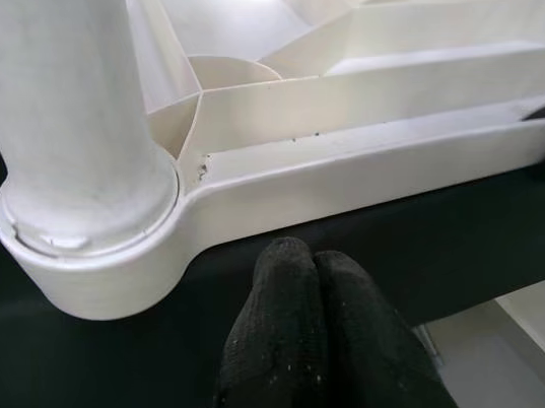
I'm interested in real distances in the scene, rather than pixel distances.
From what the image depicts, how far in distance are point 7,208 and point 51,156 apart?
2.9 centimetres

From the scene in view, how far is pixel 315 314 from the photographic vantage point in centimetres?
6.9

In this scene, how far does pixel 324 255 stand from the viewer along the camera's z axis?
3.58 inches

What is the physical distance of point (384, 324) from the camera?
67mm

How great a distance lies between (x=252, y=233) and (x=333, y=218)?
0.135 feet

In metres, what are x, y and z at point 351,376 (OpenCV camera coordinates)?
(0.012, 0.025, 0.061)

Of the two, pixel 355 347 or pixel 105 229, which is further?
pixel 105 229

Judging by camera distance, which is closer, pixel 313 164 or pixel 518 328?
pixel 313 164

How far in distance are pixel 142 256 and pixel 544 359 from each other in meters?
0.972

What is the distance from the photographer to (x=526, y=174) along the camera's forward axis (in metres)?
0.226

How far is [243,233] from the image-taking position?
17.0 cm

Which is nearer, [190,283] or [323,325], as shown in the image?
[323,325]

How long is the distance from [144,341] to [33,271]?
56 mm

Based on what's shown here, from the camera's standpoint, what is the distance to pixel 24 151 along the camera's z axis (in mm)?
114

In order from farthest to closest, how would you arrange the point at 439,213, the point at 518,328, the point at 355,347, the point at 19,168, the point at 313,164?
the point at 518,328 > the point at 439,213 > the point at 313,164 > the point at 19,168 > the point at 355,347

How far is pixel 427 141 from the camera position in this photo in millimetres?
177

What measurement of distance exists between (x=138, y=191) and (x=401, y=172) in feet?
0.369

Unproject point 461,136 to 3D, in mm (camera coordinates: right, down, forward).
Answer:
(85, -30, 186)

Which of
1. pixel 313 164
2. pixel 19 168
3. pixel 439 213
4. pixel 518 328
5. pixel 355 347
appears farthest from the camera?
pixel 518 328

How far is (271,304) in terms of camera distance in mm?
69

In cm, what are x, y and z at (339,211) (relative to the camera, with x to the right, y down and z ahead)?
(3.1, 0.4, 18.9)

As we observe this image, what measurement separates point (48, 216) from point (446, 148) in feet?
0.522

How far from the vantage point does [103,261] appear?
129 millimetres
